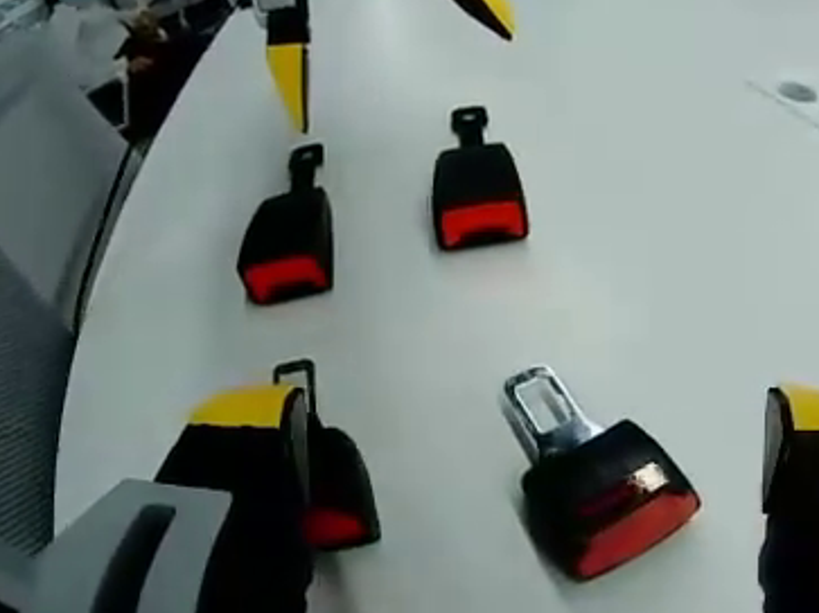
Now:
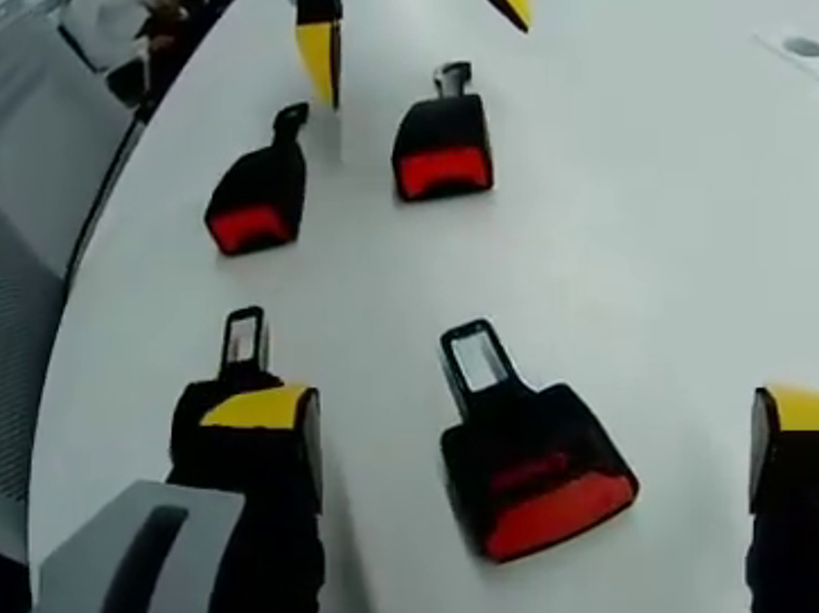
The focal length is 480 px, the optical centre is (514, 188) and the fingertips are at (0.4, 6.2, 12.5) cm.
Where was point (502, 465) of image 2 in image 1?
[582, 496]
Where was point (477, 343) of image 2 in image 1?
[538, 389]
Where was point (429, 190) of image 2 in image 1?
[466, 239]
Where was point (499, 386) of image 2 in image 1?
[565, 427]
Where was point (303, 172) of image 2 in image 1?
[329, 218]
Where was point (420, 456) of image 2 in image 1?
[489, 495]
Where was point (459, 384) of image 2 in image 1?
[528, 427]
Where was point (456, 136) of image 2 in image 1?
[491, 187]
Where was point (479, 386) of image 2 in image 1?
[546, 428]
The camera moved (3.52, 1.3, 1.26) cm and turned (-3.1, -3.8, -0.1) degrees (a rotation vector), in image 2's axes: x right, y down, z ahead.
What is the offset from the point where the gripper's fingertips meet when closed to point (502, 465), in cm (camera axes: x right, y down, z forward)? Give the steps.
Same point in image 1: (582, 496)
Lens distortion: too large to triangulate
Estimated depth ~ 11.9 cm
Right of the camera ~ -0.3 cm
Down from the camera ~ 7.8 cm
Offset = (right, down, depth) - fingertips = (-0.3, 7.8, 11.9) - (0.4, 6.2, 12.5) = (-0.7, 1.6, -0.6) cm
Would the fingertips close on that exact spot? maybe
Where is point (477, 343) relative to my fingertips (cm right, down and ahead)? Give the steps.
Same point in image 1: (538, 389)
Lens distortion: small
Corrected for the turn = (538, 389) rotated by (3.1, 3.8, 0.1) degrees = (569, 360)
Shift in x = 569 - 477 = 92 px
Pixels from centre = 569 - 514 = 55 px
Depth = (focal length * move right - pixels from centre * move ahead) / shift = (480 * 3.52 - 55 * 1.26) / 92 = (1689.6 - 69.3) / 92 = 1620.3 / 92 = 17.6 cm
Right of the camera ~ -1.4 cm
Down from the camera ~ 5.9 cm
Offset = (right, down, depth) - fingertips = (-1.4, 5.9, 17.6) - (0.4, 6.2, 12.5) = (-1.8, -0.3, 5.1) cm
Would the fingertips close on that exact spot? no
